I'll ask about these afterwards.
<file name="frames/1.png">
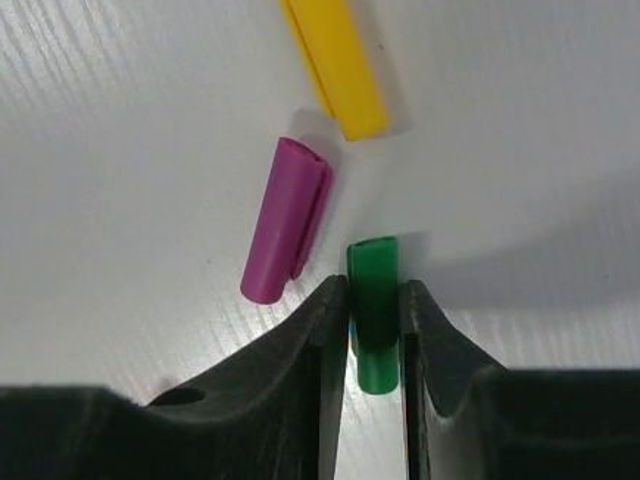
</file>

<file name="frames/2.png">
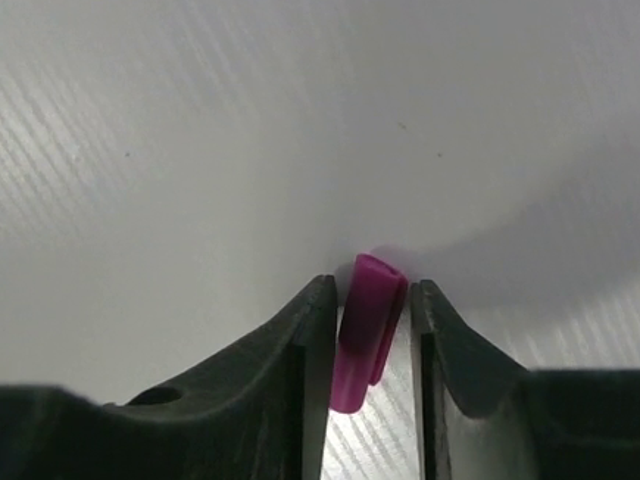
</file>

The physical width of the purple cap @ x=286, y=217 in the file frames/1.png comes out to 14 mm.
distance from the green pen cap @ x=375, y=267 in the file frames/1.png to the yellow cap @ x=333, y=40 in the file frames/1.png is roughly 54 mm
